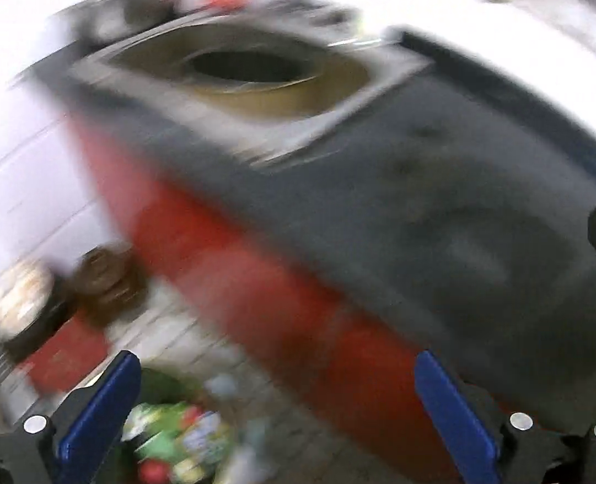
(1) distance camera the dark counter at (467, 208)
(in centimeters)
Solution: 29.8
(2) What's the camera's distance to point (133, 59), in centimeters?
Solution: 48.6
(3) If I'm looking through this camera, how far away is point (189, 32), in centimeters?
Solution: 57.3
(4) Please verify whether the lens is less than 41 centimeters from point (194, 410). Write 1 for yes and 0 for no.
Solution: 0
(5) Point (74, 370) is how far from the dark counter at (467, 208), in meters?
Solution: 1.027
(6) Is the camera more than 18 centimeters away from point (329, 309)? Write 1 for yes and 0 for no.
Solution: 1
